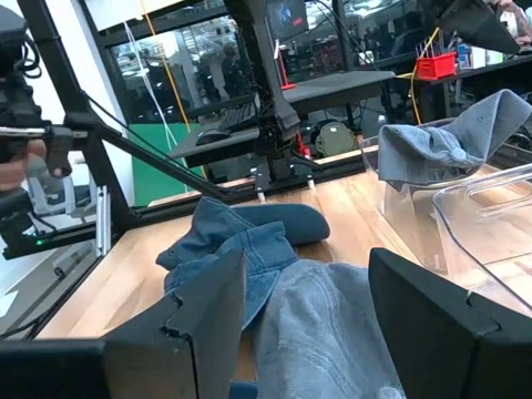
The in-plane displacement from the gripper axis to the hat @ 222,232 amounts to 7.8 cm to the left and 12.6 cm down.
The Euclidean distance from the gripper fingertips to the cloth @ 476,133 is 39.5 cm.
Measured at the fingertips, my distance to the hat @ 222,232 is 32.1 cm.
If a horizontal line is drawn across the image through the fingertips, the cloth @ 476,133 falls above it.
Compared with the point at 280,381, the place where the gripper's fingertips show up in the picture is higher.
